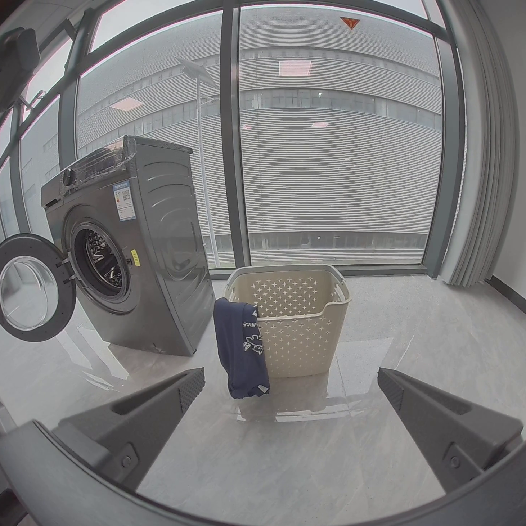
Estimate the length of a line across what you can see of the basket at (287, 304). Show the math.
Physical size ≈ 41.3 cm
Endpoints: (286, 265), (291, 376)
Apparent size = sqrt((291 - 286)^2 + (376 - 265)^2) = 111 px
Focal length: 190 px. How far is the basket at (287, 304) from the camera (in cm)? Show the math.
Depth = focal length * physical size / apparent size = 190 * 41.3 / 111 = 70.7 cm
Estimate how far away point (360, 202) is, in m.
1.176
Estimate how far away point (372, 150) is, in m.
1.008
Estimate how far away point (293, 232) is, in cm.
128.0
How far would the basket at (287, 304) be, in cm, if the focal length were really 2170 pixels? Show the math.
Depth = focal length * physical size / apparent size = 2170 * 41.3 / 111 = 807.4 cm
